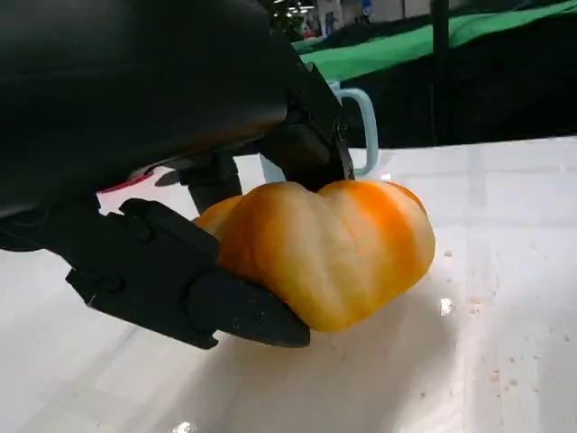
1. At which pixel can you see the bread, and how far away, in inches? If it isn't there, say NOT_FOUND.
(334,248), 5 inches
